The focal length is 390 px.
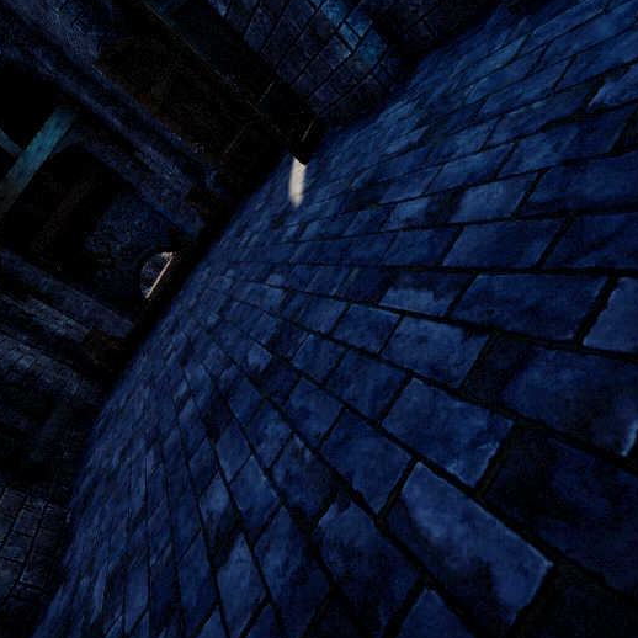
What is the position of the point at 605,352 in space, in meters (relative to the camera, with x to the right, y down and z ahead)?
(0.56, 0.07, 0.82)

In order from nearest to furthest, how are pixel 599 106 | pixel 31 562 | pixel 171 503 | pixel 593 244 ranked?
pixel 593 244 < pixel 599 106 < pixel 171 503 < pixel 31 562

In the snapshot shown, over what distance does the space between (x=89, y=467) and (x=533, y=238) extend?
4551 millimetres

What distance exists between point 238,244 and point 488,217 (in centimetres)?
369

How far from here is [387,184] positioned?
2.18m

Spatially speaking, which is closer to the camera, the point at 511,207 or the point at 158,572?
the point at 511,207

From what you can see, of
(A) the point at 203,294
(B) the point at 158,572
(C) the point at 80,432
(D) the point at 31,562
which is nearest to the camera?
(B) the point at 158,572

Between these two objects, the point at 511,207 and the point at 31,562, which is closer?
the point at 511,207

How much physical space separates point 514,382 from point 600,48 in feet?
4.17

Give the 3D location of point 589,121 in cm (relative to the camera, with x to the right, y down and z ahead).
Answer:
(80, -58, 126)

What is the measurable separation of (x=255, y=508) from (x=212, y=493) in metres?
0.39

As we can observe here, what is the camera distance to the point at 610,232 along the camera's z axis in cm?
97

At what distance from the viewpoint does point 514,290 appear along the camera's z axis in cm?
108

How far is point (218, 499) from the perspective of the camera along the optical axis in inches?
62.8

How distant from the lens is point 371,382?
51.2 inches

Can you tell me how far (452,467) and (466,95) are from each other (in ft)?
6.23

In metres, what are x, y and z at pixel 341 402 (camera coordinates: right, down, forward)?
(0.07, 0.29, 1.36)

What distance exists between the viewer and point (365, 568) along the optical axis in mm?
916

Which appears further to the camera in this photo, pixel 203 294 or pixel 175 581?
pixel 203 294

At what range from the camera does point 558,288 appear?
3.23ft

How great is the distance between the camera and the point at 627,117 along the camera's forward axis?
115 centimetres

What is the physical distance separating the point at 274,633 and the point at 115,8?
21.3ft

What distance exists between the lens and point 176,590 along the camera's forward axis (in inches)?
56.6
